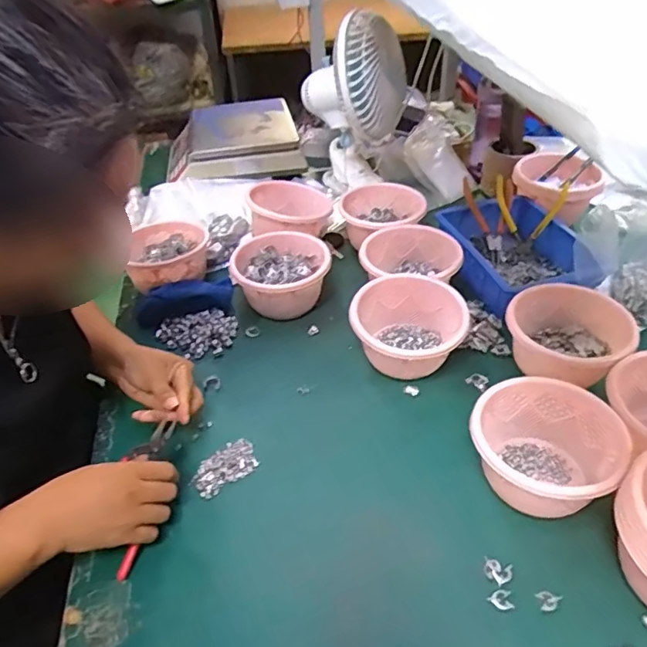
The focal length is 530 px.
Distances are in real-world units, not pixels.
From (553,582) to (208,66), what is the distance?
7.170 feet

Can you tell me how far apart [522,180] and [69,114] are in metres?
0.805

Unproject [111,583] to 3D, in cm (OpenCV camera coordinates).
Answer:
(-21.1, 25.9, 52.7)

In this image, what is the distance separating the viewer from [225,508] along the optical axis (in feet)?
1.942

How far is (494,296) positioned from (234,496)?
47.7cm

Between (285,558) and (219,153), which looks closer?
(285,558)

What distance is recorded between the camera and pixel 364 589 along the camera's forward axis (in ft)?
1.686

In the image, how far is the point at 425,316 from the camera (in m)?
0.763

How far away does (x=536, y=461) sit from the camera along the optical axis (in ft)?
1.999

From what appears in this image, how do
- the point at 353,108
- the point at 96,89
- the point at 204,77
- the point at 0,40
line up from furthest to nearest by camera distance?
the point at 204,77 > the point at 353,108 > the point at 96,89 > the point at 0,40

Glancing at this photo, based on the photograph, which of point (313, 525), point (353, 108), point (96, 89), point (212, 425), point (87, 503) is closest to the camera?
point (96, 89)

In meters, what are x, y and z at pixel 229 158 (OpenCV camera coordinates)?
(-0.190, -0.334, 1.071)

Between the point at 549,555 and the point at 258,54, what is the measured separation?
5.991ft

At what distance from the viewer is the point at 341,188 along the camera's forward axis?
3.621ft

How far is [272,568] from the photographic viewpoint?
0.536 metres

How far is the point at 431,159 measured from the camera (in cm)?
109.5

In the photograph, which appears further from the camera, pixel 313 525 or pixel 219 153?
pixel 219 153

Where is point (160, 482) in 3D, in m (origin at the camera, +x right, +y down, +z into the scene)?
(-0.169, 0.165, 0.546)

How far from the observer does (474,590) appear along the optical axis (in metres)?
0.506

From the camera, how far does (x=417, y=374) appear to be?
0.712 metres

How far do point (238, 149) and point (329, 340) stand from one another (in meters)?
0.511

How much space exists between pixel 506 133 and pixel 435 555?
797 millimetres

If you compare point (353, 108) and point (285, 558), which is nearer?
point (285, 558)
